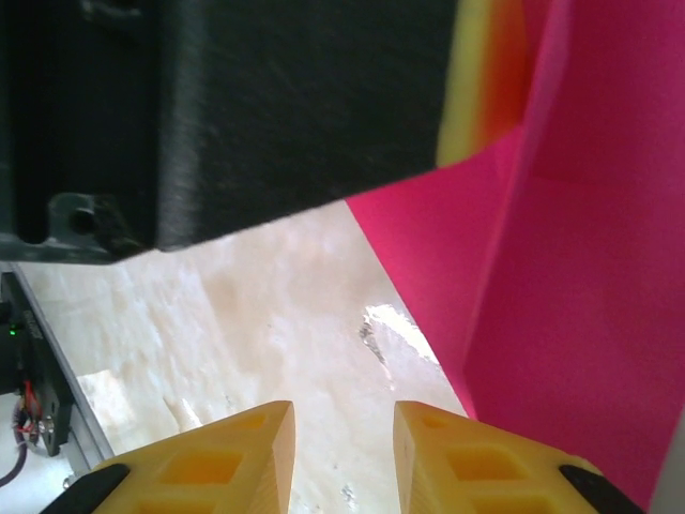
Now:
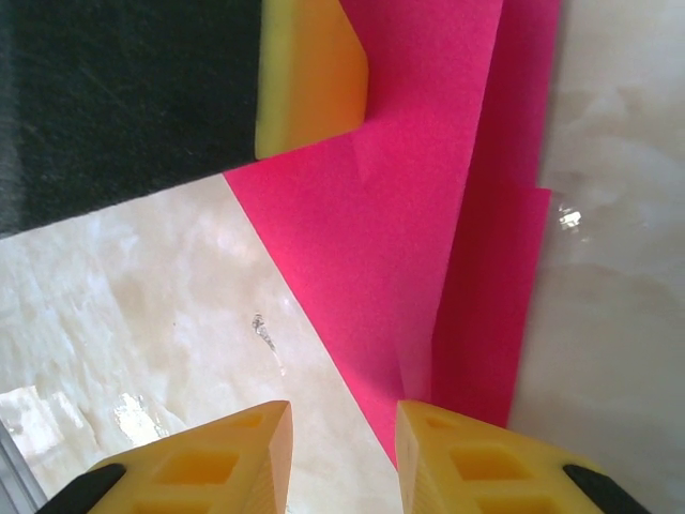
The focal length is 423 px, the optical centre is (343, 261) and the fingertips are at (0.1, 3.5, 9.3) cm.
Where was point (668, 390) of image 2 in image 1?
out of view
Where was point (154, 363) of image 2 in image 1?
[245, 364]
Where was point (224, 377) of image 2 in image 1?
[322, 385]
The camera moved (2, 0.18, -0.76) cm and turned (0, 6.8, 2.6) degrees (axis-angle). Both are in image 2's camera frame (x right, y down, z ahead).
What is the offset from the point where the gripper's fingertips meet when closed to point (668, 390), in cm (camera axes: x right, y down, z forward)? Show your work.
In image 1: out of view, so can't triangulate
Depth by eye ≈ 7.8 cm
Right of the camera = (x - centre x) × depth / focal length = (668 - 343) × 7.8 / 423 = 6.0 cm
Down from the camera = (y - centre y) × depth / focal length = (390 - 261) × 7.8 / 423 = 2.4 cm
From the fingertips = (right, down, depth) - fingertips = (6.0, 2.4, 7.8) - (0.1, 3.5, 9.3) = (5.9, -1.1, -1.5) cm
Between the fingers? no
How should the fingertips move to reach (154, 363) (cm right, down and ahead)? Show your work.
In image 1: (245, 364)
Lens distortion: small
Without the rotation = (245, 364) rotated by (0, -6.8, -2.6) degrees = (195, 373)
Disparity in x = 195 - 154 = 41 px
Pixels from centre = 195 - 343 = -148 px
Depth = (focal length × move right - pixels from centre × move ahead) / disparity = (423 × 2 - (-148) × (-0.76)) / 41 = (846 - 112.48) / 41 = 733.52 / 41 = 17.9 cm
Right of the camera = (x - centre x) × depth / focal length = (154 - 343) × 17.9 / 423 = -8.0 cm
Down from the camera = (y - centre y) × depth / focal length = (363 - 261) × 17.9 / 423 = 4.3 cm
From the fingertips = (right, down, depth) - fingertips = (-8.0, 4.3, 17.9) - (0.1, 3.5, 9.3) = (-8.1, 0.8, 8.6) cm
Between the fingers? no
